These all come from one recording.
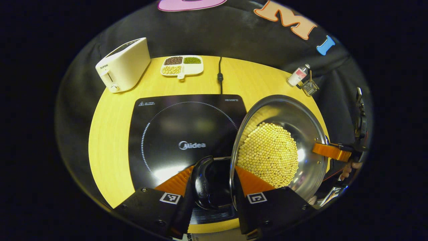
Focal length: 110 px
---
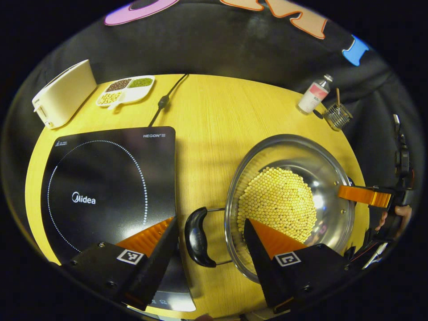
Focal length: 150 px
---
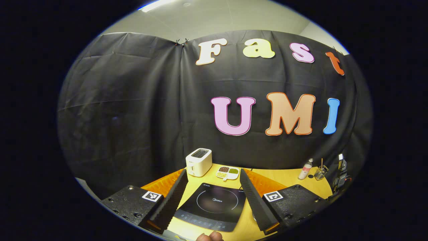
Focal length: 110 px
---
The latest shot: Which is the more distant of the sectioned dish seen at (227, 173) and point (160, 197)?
The sectioned dish seen at (227, 173).
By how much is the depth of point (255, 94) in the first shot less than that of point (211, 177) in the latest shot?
0.30 m.
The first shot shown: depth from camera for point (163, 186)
~0.08 m.
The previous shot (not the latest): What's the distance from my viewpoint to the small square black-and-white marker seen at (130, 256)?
~0.06 m.
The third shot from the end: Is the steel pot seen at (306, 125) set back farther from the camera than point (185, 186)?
Yep.
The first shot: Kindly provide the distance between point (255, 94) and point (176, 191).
~0.38 m.
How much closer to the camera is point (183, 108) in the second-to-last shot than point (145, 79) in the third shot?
0.32 m.
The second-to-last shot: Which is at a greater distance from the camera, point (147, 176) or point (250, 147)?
Point (250, 147).
